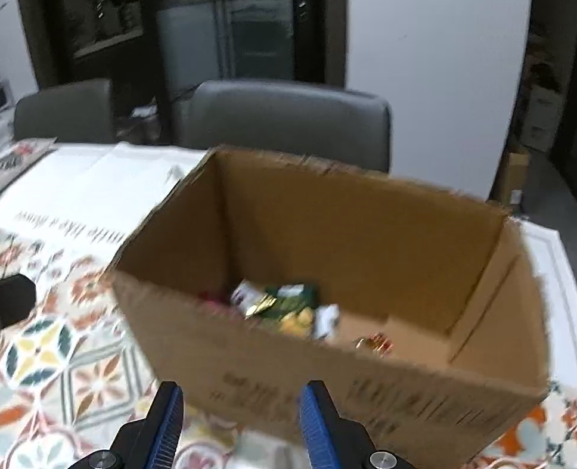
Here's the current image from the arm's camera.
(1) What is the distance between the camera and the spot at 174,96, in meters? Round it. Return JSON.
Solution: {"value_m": 1.55}
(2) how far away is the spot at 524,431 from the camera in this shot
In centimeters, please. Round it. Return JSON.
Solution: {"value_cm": 24}
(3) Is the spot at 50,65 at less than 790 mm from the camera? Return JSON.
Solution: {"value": false}
